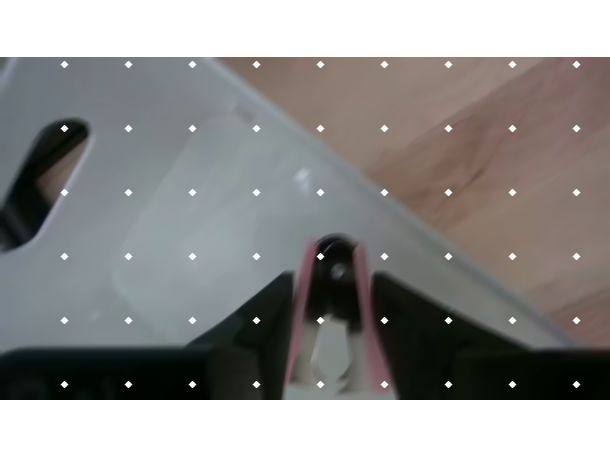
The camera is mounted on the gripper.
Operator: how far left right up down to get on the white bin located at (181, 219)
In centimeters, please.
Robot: Left by 7.4 cm, then up by 0.7 cm.
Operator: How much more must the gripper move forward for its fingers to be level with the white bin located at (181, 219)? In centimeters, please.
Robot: 5.3 cm.
